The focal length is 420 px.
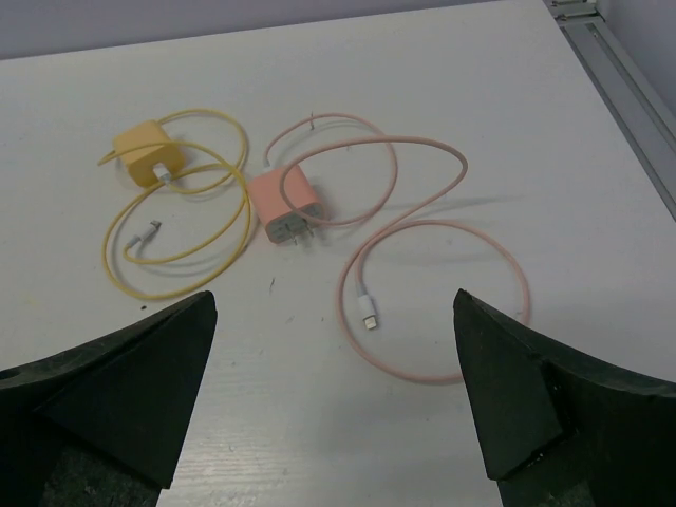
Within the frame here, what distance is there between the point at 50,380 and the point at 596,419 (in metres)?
0.091

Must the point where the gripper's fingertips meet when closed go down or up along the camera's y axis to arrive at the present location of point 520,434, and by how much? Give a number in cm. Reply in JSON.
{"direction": "down", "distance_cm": 2.2}

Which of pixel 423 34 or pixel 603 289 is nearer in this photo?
pixel 603 289

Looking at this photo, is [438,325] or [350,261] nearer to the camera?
[438,325]

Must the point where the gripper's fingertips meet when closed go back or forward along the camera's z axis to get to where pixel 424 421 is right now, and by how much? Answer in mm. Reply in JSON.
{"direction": "forward", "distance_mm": 71}

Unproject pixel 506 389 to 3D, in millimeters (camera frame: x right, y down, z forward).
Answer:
(38, 33, 99)

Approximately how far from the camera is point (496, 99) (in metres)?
0.355

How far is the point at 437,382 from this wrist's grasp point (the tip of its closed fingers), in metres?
0.113

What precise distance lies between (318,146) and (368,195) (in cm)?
7.0

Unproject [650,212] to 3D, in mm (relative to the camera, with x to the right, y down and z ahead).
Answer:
(206, -26, 278)

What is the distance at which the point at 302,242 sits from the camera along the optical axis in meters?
0.292

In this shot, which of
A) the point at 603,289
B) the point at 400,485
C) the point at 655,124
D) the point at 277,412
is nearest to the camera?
the point at 400,485

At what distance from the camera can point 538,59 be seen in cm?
38.1

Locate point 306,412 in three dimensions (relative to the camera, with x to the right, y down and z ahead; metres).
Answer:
(-0.022, 0.089, 0.228)

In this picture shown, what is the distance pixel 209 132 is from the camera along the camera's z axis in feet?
1.206

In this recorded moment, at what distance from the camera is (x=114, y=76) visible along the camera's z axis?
432 millimetres

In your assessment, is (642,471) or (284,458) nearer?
(642,471)

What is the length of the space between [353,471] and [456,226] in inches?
6.57

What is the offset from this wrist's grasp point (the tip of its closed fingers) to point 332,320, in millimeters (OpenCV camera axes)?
(-4, 24, 108)

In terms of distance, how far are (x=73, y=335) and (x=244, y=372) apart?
0.122m

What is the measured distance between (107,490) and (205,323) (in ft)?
0.200

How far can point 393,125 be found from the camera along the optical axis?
1.151 ft

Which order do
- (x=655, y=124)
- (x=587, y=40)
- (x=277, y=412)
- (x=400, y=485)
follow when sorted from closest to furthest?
(x=400, y=485) → (x=277, y=412) → (x=655, y=124) → (x=587, y=40)

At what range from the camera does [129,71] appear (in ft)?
1.424

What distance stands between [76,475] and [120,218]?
284 mm

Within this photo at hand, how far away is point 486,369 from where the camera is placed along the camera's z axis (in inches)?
4.44

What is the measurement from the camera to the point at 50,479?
70 mm
